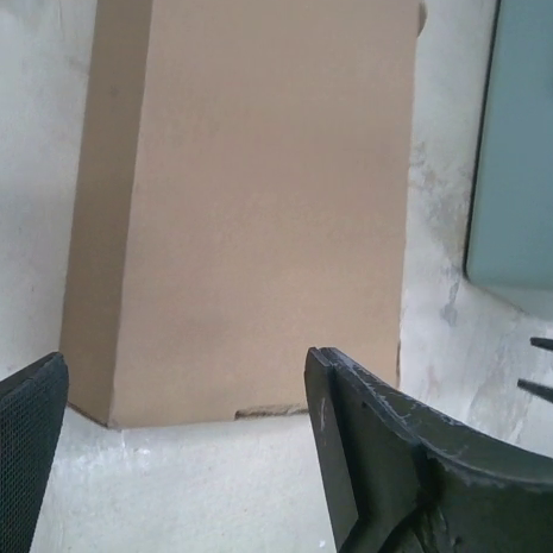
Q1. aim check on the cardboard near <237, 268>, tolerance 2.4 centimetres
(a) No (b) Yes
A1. a

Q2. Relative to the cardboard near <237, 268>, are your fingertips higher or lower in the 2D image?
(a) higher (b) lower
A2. b

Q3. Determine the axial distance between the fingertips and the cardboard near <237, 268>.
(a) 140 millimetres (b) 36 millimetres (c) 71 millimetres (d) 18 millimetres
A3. c

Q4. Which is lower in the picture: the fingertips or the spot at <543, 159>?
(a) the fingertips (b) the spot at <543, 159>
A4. a

